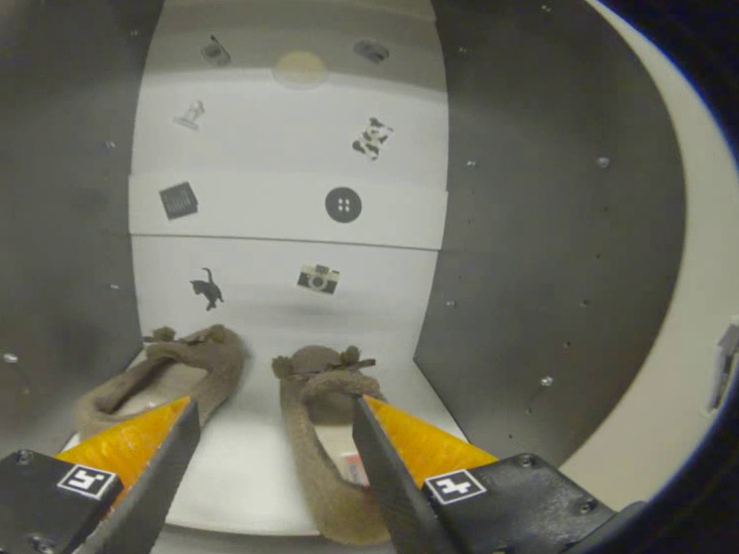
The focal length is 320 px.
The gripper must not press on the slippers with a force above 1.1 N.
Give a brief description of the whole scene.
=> Two brown, fuzzy slippers with small bows rest on a white surface between dark grey side panels. Behind them, white panels carry small pictures, including a black cat, a camera and a button. Two orange and black gripper fingers reach in from the bottom of the view.
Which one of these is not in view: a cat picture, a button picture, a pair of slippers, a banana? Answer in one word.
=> Banana
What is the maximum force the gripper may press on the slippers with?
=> 1.1 N
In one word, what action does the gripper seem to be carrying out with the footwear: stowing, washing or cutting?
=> Stowing
So how far away from us is the open white shoe cabinet at column 527, row 246 in this picture?
=> Around 22.8 centimeters
